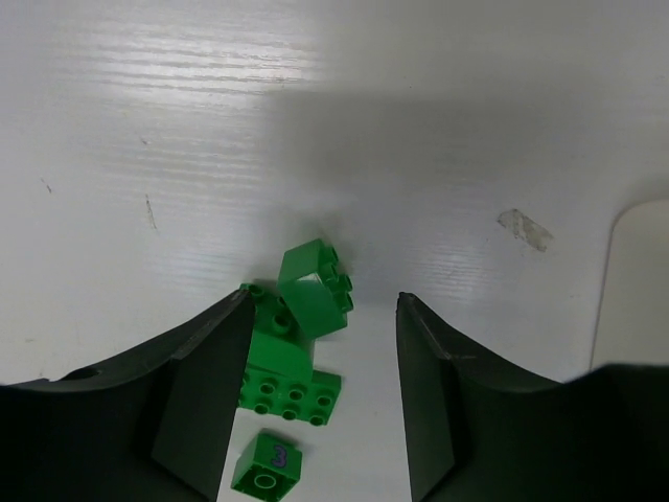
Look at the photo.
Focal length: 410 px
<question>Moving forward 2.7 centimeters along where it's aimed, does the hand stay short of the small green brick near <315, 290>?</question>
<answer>No</answer>
